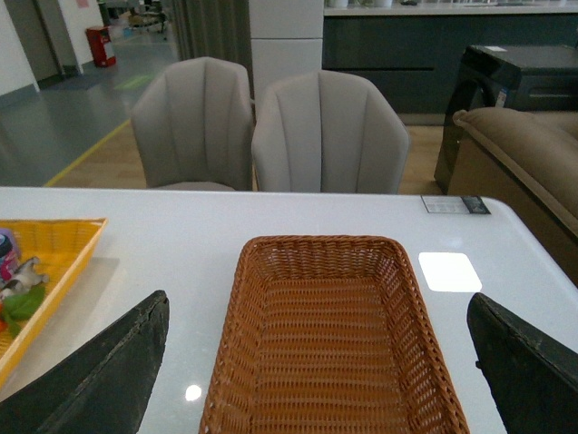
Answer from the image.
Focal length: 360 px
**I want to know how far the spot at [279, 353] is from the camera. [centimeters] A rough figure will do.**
46

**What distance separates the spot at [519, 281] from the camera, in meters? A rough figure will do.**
0.60

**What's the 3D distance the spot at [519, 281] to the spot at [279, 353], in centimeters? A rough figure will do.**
43

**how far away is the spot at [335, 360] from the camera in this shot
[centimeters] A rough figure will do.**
45

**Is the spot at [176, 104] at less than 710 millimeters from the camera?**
No

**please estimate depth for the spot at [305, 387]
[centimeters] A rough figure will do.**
42

